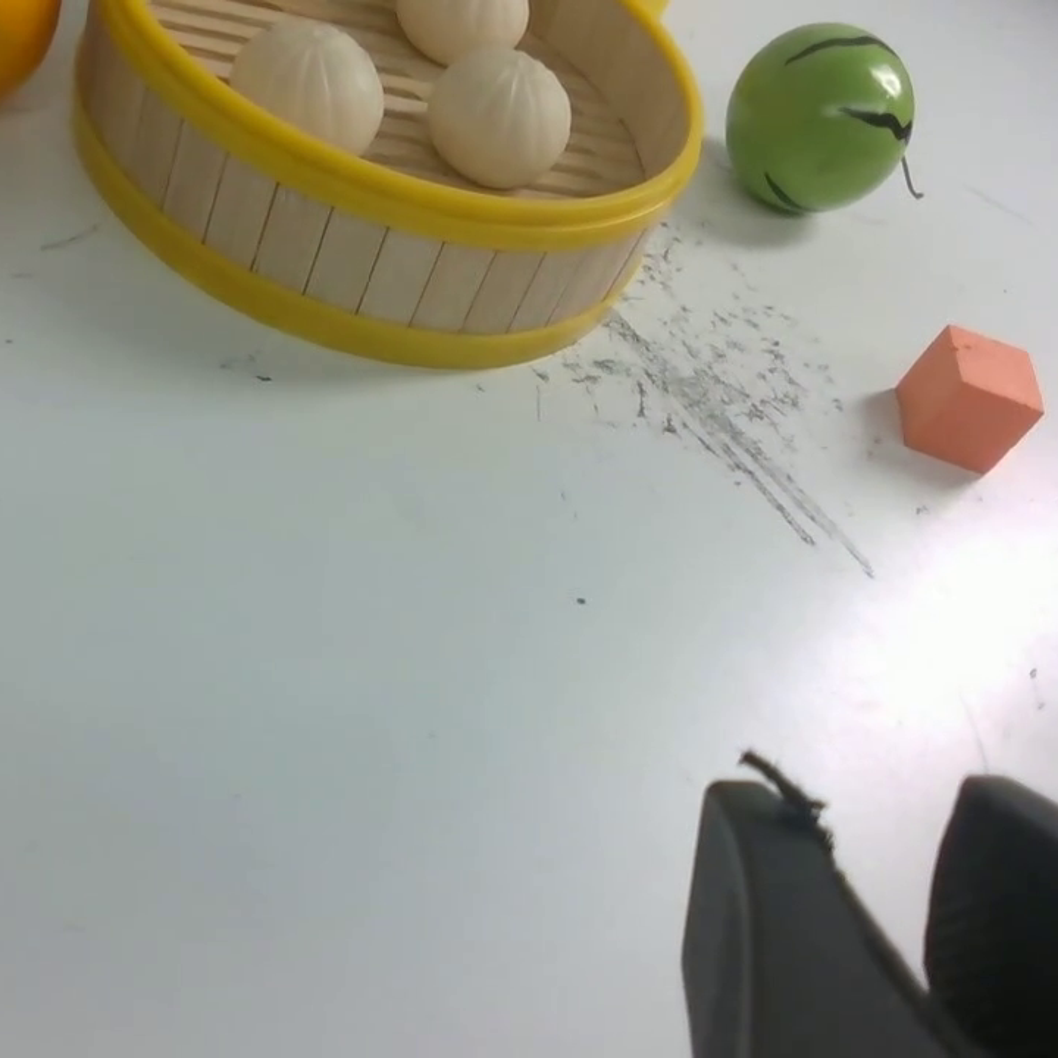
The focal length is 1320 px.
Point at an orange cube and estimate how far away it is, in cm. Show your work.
Position in the image: (969, 394)
Opposite edges: (906, 375), (1033, 424)
Span in pixels = √((1033 - 906)² + (424 - 375)²) = 136 px
Actual span ≈ 4.9 cm
Distance from the camera = focal length × actual span / span in pixels = 1320 × 4.9 / 136 = 47.6 cm
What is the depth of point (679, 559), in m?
0.432
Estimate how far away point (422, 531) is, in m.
0.405
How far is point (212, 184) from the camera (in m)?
0.420
